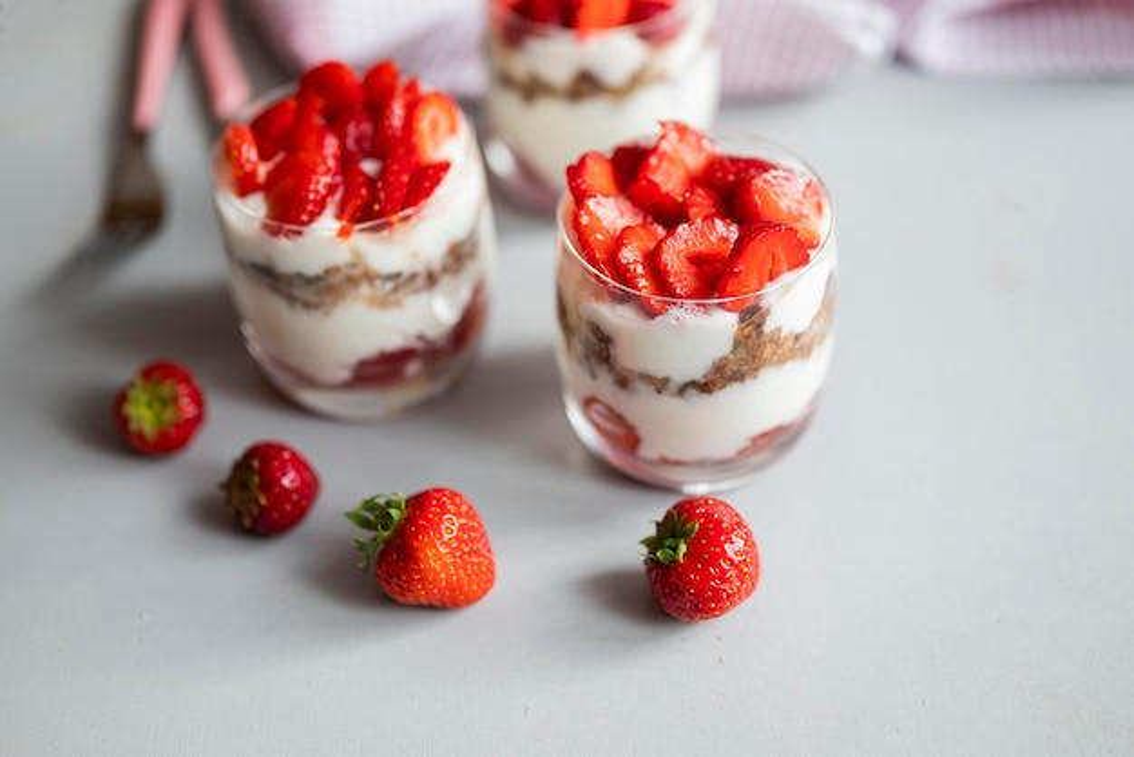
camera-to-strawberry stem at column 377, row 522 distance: 22 in
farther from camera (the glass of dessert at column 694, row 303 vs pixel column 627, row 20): Pixel column 627, row 20
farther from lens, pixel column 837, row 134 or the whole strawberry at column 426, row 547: Pixel column 837, row 134
